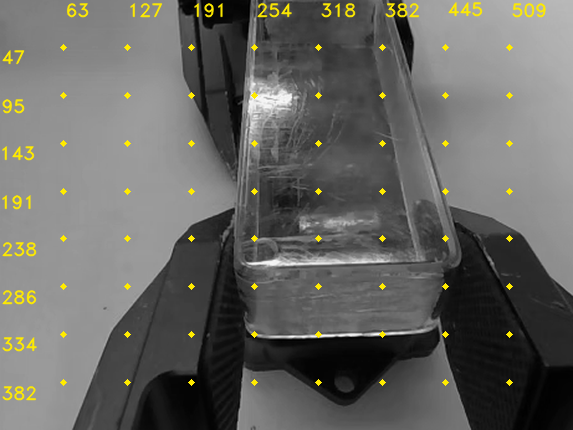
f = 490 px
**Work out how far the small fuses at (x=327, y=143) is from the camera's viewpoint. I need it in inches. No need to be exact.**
The small fuses at (x=327, y=143) sits about 4in away.

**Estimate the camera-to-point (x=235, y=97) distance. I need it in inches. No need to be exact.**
About 7in.

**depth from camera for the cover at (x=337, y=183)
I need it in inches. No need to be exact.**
It's 4in away.

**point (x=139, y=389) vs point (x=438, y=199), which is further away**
Point (x=438, y=199) is the farther one.

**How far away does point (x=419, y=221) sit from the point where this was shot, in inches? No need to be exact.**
I'd say 3in.

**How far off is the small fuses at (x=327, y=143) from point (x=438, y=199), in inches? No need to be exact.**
roughly 1in

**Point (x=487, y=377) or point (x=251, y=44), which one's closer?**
point (x=487, y=377)

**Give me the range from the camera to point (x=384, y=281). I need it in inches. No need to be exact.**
Maybe 3in.

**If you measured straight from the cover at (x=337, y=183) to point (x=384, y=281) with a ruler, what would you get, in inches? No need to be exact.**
About 1in apart.

